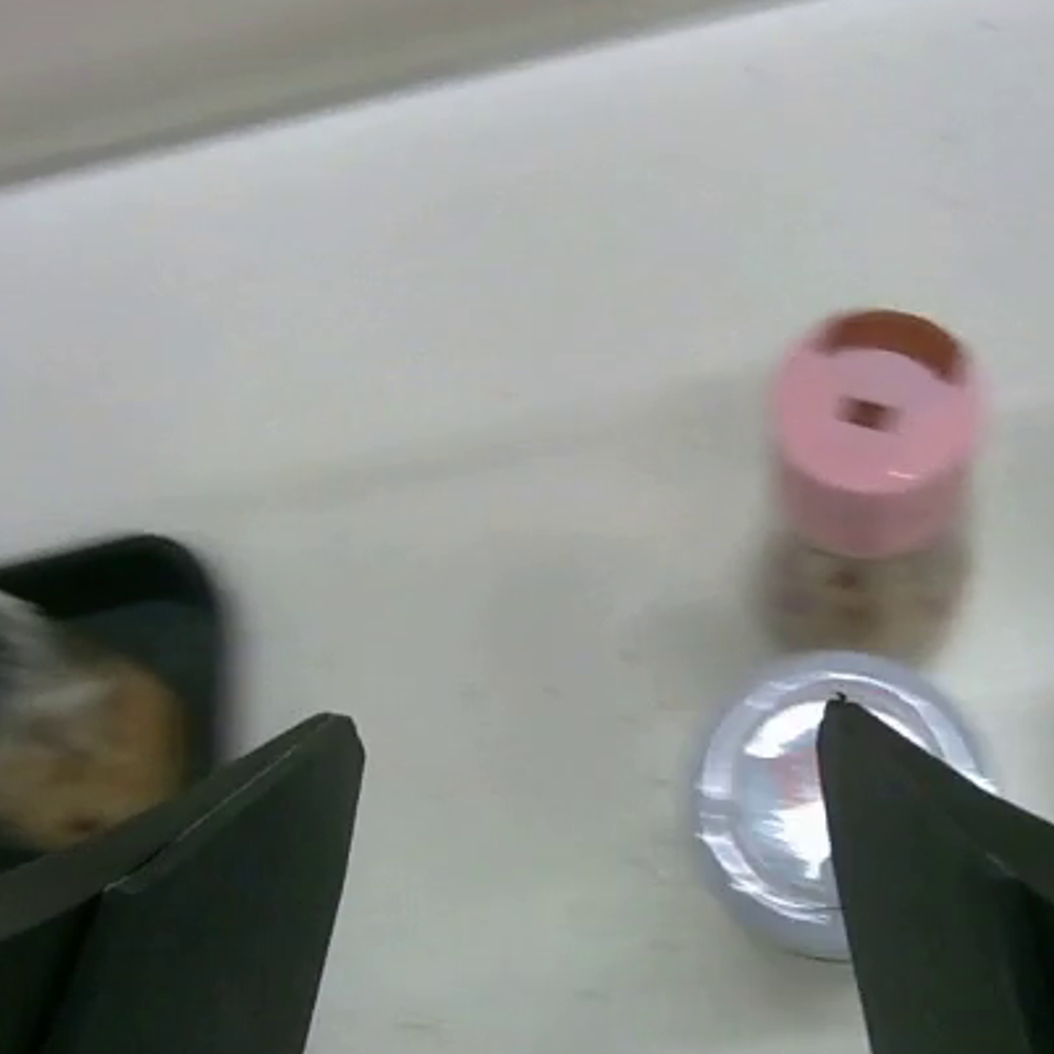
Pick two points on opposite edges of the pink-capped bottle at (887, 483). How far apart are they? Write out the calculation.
Physical size: about 4.2 cm
Edge pixels: (777, 475), (967, 490)
Size in pixels = sqrt((967 - 777)^2 + (490 - 475)^2) = 191 px
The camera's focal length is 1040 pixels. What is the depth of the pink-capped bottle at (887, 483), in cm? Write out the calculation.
Distance from the camera = focal length * physical size / size in pixels = 1040 * 4.2 / 191 = 22.9 cm
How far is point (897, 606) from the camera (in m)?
0.269
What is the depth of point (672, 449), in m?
0.350
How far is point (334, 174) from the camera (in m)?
0.431
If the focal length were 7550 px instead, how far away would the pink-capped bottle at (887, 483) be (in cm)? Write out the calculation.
Distance from the camera = focal length * physical size / size in pixels = 7550 * 4.2 / 191 = 166.0 cm
